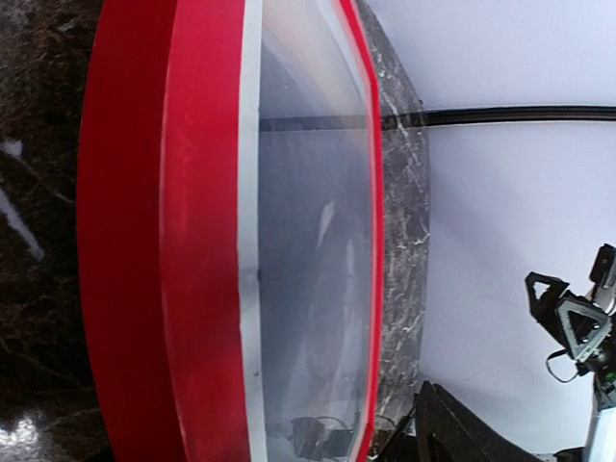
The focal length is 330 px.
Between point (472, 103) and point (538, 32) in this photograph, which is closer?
point (538, 32)

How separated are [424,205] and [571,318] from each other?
0.41 meters

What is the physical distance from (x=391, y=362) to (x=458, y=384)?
0.39 meters

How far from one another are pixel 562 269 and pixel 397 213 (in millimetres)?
512

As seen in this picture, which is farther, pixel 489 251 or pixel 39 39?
pixel 489 251

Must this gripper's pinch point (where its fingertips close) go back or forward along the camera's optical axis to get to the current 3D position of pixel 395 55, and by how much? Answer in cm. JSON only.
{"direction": "forward", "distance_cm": 40.8}

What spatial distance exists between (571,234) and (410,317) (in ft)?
1.55

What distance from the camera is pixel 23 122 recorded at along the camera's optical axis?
0.280 ft

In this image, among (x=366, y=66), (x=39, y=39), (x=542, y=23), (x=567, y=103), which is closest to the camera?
(x=39, y=39)

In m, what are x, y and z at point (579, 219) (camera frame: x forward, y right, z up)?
(0.594, 0.674, 0.030)

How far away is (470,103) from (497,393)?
0.73 m

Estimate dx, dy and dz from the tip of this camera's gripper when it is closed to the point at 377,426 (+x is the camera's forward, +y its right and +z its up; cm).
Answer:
(35.1, 11.9, -24.9)

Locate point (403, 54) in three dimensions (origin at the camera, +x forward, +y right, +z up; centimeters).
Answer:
(55.8, 20.3, 34.6)

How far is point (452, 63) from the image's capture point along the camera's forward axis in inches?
22.02

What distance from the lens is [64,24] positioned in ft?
0.30

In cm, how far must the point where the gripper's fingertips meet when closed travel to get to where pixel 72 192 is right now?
11.4

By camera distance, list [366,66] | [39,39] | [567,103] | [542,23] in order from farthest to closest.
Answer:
[567,103] > [542,23] > [366,66] > [39,39]

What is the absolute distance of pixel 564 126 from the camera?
2.051ft

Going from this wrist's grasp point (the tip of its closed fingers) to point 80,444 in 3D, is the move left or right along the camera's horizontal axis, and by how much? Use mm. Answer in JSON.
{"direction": "left", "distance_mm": 95}

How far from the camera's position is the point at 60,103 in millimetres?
97

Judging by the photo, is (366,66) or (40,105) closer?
(40,105)

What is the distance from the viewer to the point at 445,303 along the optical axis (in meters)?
0.75

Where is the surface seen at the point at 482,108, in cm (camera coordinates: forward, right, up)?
(72.0, 47.1, 31.9)

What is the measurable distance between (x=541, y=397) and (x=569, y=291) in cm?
45.3

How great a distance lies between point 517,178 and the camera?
69.0 cm

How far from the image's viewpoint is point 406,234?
52.4 centimetres

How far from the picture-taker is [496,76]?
1.867 ft
